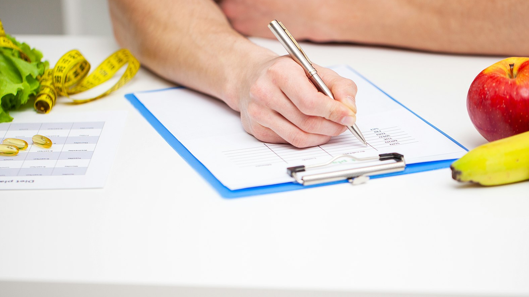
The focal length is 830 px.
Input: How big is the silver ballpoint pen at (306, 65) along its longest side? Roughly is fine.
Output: Maybe 14cm.
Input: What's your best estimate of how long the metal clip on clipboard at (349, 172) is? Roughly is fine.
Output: around 10cm
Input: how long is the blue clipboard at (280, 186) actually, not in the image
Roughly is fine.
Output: It comes to about 28cm.
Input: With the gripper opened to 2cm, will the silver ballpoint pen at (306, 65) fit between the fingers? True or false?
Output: True
